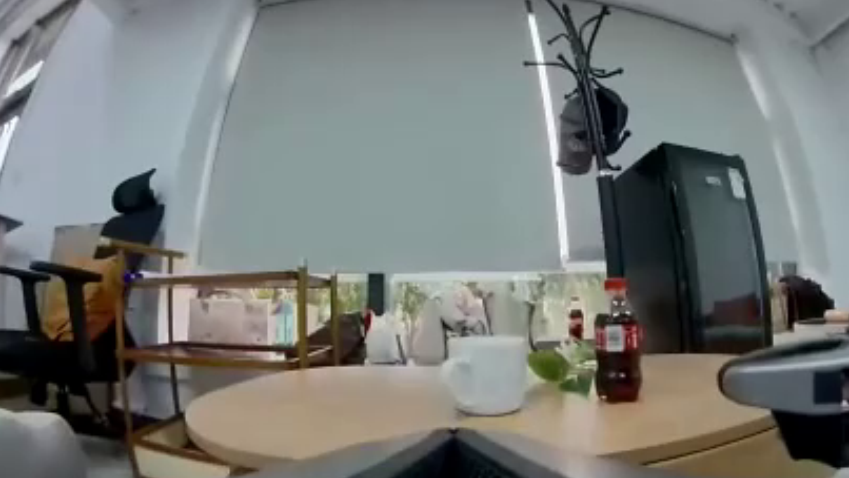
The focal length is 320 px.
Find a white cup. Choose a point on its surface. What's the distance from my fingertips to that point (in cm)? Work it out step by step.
Where the fingertips would meet: at (479, 422), depth ≈ 11.0 cm
White cup: at (487, 367), depth ≈ 35.8 cm
Forward = object depth − fingertip depth = 35.8 − 11.0 = 24.8 cm
Right of the fingertips ≈ 2.7 cm
Down from the fingertips ≈ 5.3 cm
Distance = √(forward² + right² + down²) = √(24.8² + 2.7² + 5.3²) = 25.5 cm
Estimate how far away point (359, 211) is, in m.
1.425
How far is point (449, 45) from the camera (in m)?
1.585
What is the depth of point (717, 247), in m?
0.813
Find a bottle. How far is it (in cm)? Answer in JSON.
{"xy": [618, 329], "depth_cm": 37.7}
